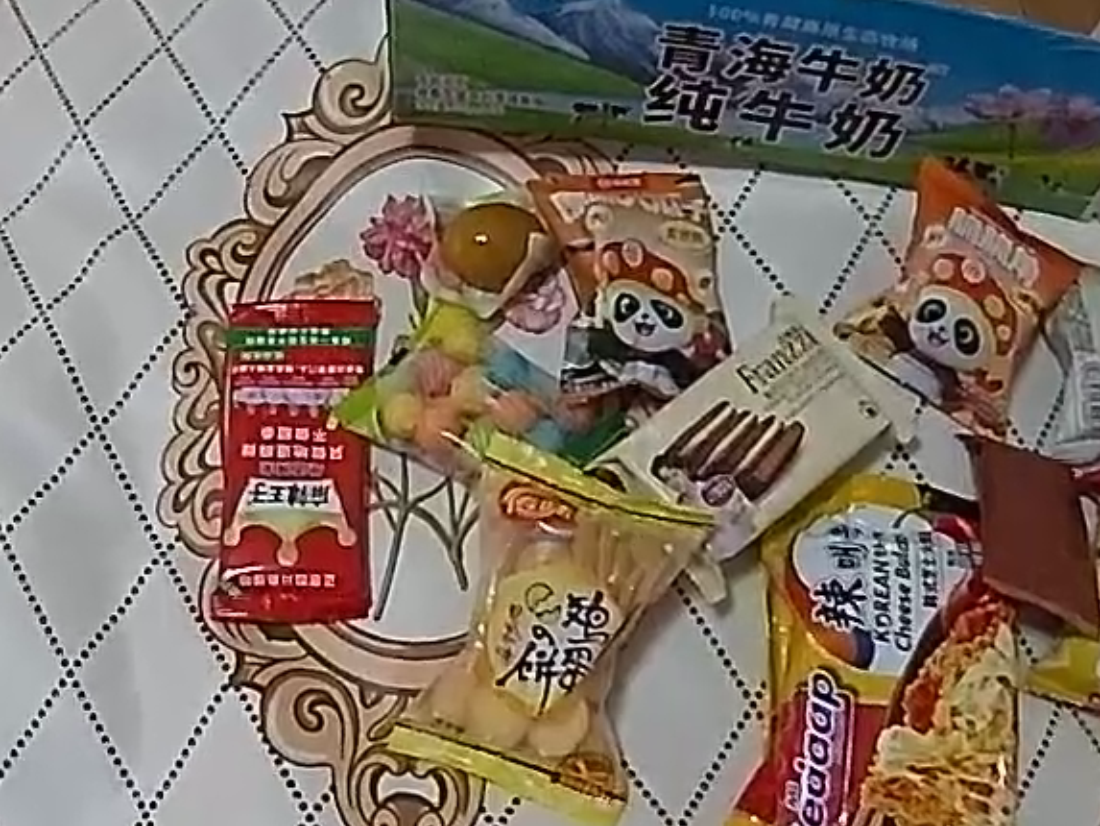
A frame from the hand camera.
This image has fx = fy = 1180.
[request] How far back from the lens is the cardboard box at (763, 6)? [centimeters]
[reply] Roughly 40.1 centimeters
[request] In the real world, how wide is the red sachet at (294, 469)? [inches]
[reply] Roughly 2.3 inches
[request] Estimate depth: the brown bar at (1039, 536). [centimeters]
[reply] Roughly 42.9 centimeters
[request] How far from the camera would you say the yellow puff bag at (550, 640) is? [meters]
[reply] Roughly 0.406 meters
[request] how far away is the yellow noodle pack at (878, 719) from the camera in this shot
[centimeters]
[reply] Roughly 40.0 centimeters
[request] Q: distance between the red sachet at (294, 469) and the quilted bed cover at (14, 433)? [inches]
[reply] Roughly 4.6 inches
